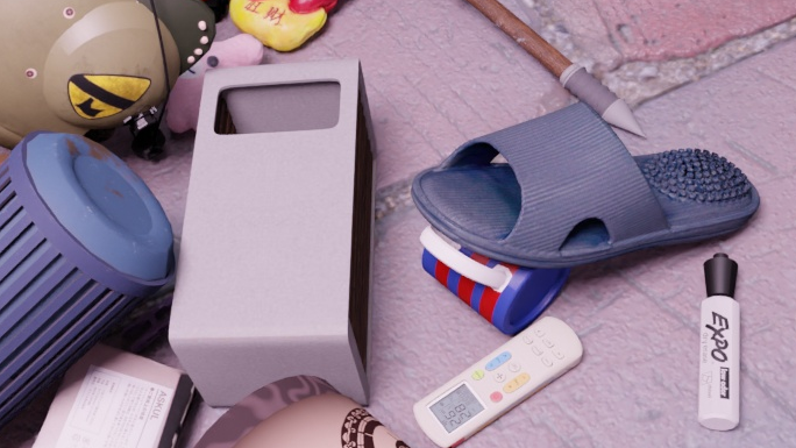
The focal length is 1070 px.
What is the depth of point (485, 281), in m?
0.696
